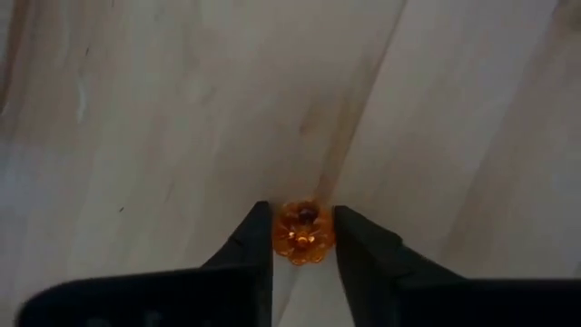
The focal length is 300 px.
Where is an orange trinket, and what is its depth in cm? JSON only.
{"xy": [302, 232], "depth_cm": 10.1}
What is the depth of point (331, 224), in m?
0.10
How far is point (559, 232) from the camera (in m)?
0.10
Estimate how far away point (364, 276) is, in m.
0.07
